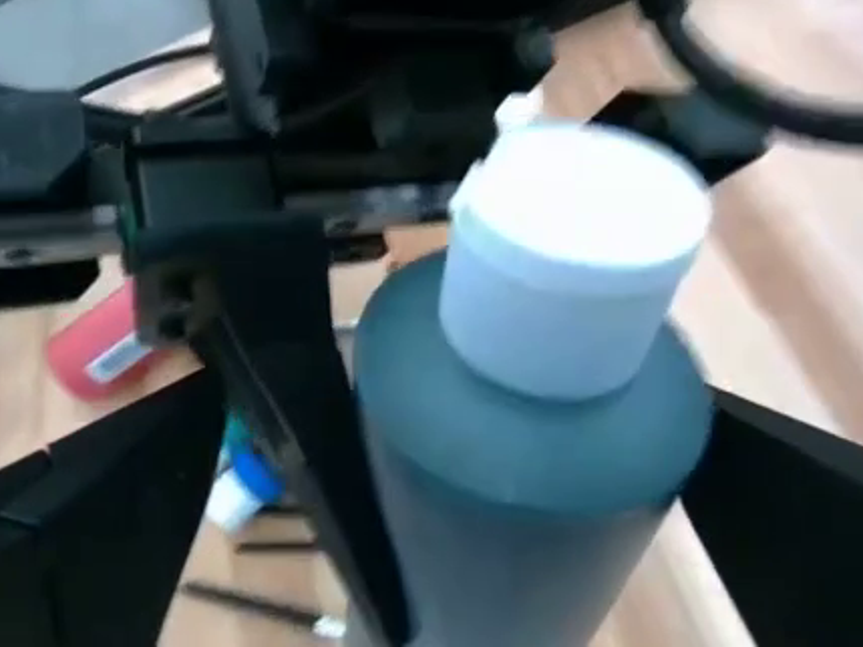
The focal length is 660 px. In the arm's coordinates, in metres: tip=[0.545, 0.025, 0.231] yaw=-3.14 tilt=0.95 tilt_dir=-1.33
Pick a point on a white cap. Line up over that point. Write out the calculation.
White cap: at (580, 211)
Spot straight below the gripper: (445, 399)
Error right in the picture: about 0.025 m
Error up in the picture: about 0.002 m
Picture right, in the arm's axes = (cos(yaw), sin(yaw)) = (cos(-3.14), sin(-3.14)) = (-1.000, -0.002)
Picture up, in the arm's axes = (-sin(yaw), cos(yaw)) = (0.002, -1.000)
Move = error right * picture right + error up * picture up = 0.025 * (-1.000, -0.002) + 0.002 * (0.002, -1.000) = (-0.025, -0.002) m
Target = tip + move = (0.545, 0.025) + (-0.025, -0.002) = (0.520, 0.023) m
Distance to move = sqrt((-0.025)^2 + (-0.002)^2) = 0.025 m
Lined up before moving (within 0.02 m)? 0.025 >= 0.02, so no
